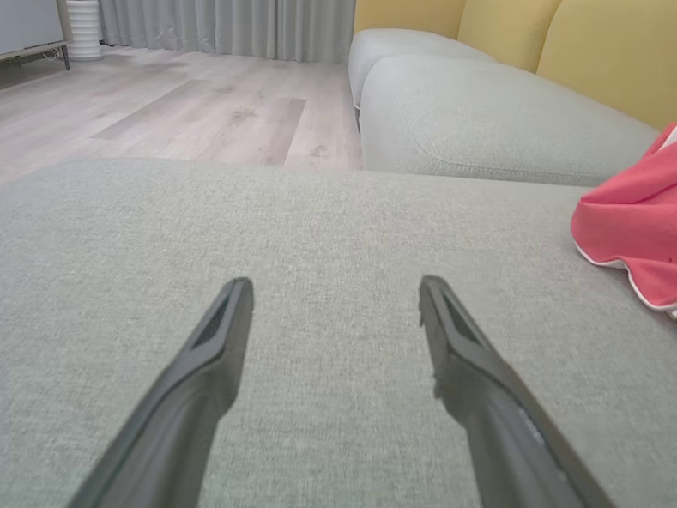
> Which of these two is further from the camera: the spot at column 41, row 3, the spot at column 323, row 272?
The spot at column 41, row 3.
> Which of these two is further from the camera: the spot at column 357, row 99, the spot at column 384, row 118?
The spot at column 357, row 99.
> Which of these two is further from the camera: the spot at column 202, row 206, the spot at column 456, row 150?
The spot at column 456, row 150.
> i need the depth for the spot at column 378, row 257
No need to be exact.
27 centimeters.
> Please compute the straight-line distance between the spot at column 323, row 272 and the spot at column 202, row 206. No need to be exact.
13 centimeters.
